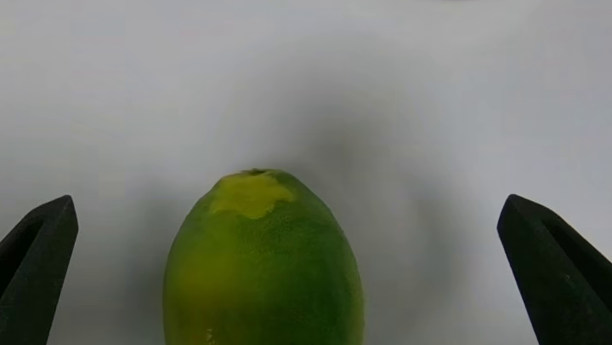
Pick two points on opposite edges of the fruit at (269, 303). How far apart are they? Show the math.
Physical span ≈ 6.2 cm
Edges: (163, 303), (362, 303)
Apparent span = 362 - 163 = 199 px
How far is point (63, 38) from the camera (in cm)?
23.0
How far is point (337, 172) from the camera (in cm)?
24.8
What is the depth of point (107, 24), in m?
0.24
